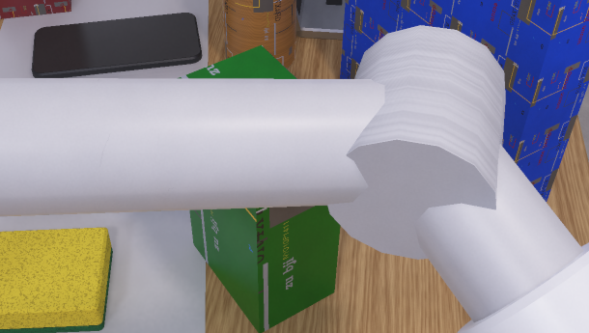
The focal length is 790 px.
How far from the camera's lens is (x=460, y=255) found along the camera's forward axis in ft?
0.975

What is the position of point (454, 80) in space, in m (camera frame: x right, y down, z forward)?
(0.061, -0.033, 0.304)

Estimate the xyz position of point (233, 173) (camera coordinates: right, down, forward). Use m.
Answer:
(-0.022, 0.002, 0.282)

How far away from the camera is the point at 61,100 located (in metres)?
0.268

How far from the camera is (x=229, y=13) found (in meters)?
0.685

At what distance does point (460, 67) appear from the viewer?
0.311 metres

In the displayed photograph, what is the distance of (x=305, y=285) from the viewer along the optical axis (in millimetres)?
528

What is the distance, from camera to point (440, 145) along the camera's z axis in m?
0.278

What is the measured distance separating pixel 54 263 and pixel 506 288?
1.133ft

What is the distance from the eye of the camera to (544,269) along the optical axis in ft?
0.943

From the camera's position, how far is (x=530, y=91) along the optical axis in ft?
1.655

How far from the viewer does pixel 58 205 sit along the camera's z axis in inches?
10.78

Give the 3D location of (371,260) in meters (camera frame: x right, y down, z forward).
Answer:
(0.056, 0.068, 0.581)

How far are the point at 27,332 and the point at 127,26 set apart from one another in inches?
13.50

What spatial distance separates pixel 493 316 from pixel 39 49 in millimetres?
572

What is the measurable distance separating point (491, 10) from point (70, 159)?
1.079 feet
